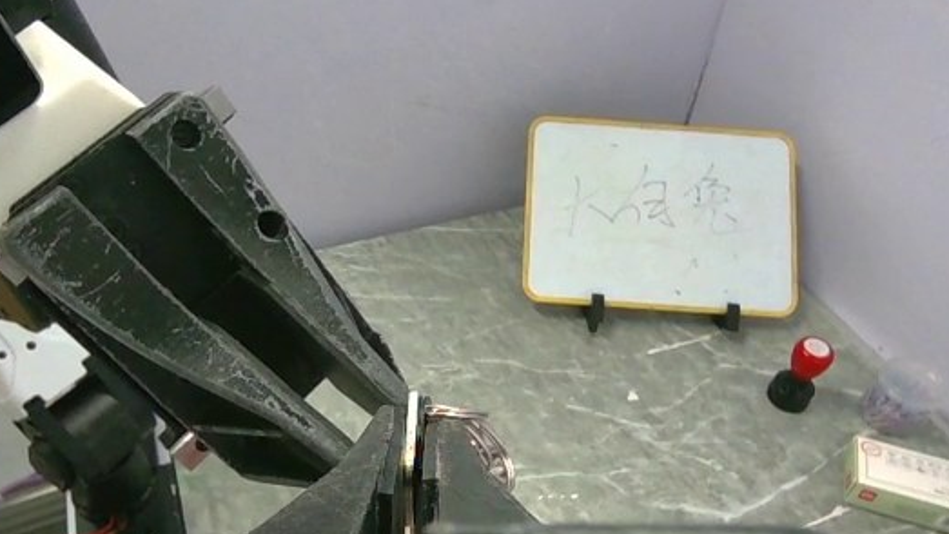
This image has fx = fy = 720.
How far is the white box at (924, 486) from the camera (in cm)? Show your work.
Real size ≈ 6.2 cm
Opposite edges: (914, 522), (933, 456)
Size in the image = √((933 − 914)² + (522 − 456)²) = 69 px
Depth = focal length × real size / size in the image = 720 × 6.2 / 69 = 64.7 cm
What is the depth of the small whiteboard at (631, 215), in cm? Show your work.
Real size ≈ 30.0 cm
Opposite edges: (526, 208), (796, 226)
Size in the image = √((796 − 526)² + (226 − 208)²) = 271 px
Depth = focal length × real size / size in the image = 720 × 30.0 / 271 = 79.7 cm
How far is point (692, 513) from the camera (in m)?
0.62
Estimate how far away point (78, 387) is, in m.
0.50
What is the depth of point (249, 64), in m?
0.69
